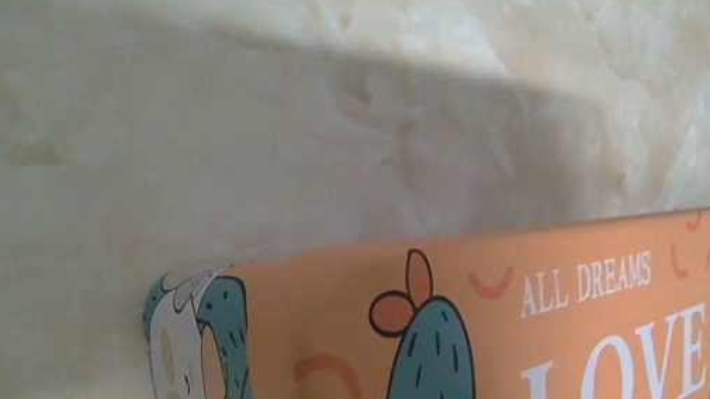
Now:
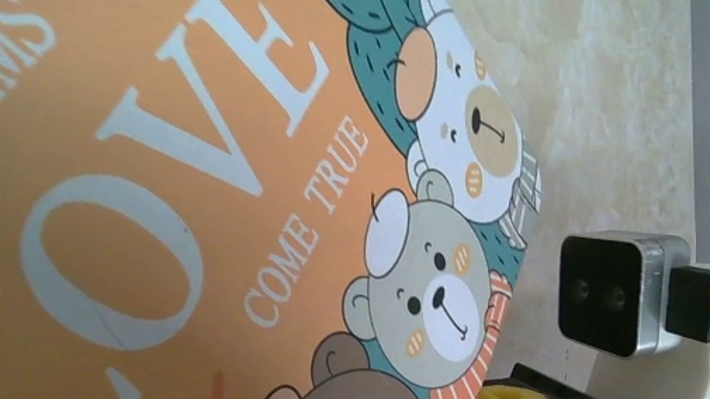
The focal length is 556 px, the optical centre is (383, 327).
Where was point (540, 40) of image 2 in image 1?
[668, 74]
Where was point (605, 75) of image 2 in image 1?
out of view
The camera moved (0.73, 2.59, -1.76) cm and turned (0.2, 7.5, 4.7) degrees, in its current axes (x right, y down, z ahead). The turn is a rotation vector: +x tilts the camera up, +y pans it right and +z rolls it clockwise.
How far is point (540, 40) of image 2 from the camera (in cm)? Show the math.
Match in image 1: (668, 74)
Lens distortion: small
Without the rotation = (668, 74) rotated by (-0.2, -7.5, -4.7) degrees = (561, 71)
Shift in y = 71 − 40 = 31 px
Pixels from centre = 71 − 327 = -256 px
Depth = (focal length × move down − pixels from centre × move ahead) ÷ shift = (556 × 2.59 − (-256) × (-1.76)) ÷ 31 = (1440.04 − 450.56) ÷ 31 = 989.48 ÷ 31 = 31.9 cm
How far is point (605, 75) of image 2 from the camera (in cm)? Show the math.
Match in image 1: out of view, so can't triangulate
Depth ≈ 38.9 cm
